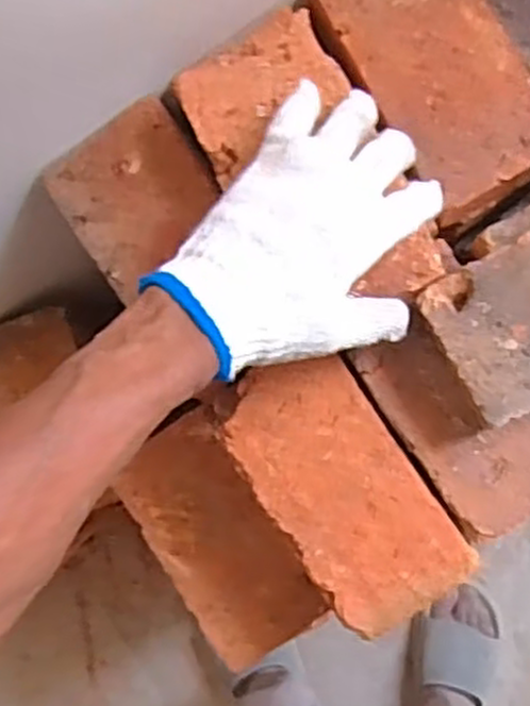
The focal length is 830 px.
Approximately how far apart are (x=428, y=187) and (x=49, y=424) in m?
0.26

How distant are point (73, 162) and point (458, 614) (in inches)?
29.92

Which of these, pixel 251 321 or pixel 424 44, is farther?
pixel 424 44

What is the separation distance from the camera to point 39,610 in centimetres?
115.5

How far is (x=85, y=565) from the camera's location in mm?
1141

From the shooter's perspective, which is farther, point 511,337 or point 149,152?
point 149,152

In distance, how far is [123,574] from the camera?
113.7cm

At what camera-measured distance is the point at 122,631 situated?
1.14 meters

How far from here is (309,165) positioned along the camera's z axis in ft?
1.48

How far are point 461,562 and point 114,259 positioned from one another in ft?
1.01

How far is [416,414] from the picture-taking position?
0.53m

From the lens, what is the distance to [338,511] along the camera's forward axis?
1.765ft

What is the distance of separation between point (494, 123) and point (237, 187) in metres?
0.20

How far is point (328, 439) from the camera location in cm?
54.0

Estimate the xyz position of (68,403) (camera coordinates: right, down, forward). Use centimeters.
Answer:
(-8.5, 2.2, 37.4)

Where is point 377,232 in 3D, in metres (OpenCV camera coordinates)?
(0.062, -0.066, 0.454)

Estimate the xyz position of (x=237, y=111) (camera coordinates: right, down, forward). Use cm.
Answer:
(-1.5, -14.9, 52.0)

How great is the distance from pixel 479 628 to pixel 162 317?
79.8 centimetres

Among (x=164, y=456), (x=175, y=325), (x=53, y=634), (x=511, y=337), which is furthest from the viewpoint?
(x=53, y=634)

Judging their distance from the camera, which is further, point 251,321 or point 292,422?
point 292,422

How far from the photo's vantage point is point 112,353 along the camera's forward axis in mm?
399

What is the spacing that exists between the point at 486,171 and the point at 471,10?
0.11 m

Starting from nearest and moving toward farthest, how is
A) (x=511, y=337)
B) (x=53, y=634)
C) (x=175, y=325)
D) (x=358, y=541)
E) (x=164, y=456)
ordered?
(x=175, y=325) → (x=511, y=337) → (x=358, y=541) → (x=164, y=456) → (x=53, y=634)
